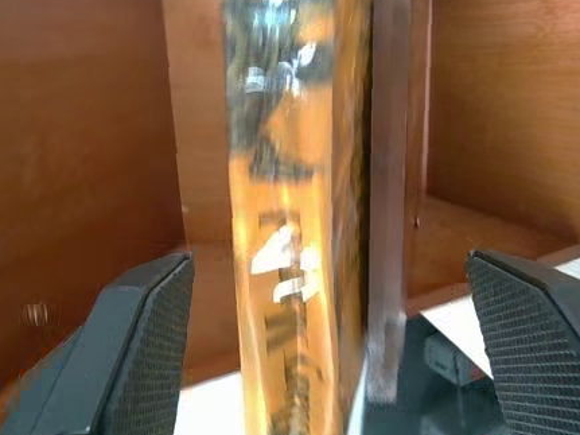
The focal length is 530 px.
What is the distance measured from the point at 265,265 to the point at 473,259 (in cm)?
4.3

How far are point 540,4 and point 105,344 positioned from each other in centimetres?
30.3

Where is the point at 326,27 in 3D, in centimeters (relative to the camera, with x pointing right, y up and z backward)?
(0.6, 3.4, -9.6)

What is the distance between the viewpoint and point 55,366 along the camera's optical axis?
68 mm

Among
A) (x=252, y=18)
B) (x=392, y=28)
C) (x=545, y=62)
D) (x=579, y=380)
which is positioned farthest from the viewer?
(x=545, y=62)

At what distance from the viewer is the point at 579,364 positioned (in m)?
0.070

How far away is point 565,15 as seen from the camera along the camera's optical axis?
0.913ft

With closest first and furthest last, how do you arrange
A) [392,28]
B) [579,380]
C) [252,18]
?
[579,380] → [252,18] → [392,28]

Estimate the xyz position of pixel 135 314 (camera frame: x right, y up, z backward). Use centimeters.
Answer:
(-2.2, -1.4, -7.5)

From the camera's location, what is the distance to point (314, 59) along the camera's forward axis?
9.7 centimetres

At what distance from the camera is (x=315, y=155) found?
10.0 centimetres

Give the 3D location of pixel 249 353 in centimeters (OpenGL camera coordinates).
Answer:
(-0.9, -3.0, -11.6)

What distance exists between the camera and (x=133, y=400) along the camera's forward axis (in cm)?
6.8

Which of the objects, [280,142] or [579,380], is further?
[280,142]

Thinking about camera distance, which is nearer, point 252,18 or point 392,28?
point 252,18

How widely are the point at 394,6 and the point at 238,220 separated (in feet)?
0.208

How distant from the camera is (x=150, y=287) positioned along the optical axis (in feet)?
0.274

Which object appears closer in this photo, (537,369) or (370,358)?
(537,369)

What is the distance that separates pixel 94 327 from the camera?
0.240ft

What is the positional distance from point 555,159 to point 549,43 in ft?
0.208

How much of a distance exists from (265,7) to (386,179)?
0.054 m

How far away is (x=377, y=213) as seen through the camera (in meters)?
0.134

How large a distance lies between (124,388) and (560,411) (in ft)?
0.195
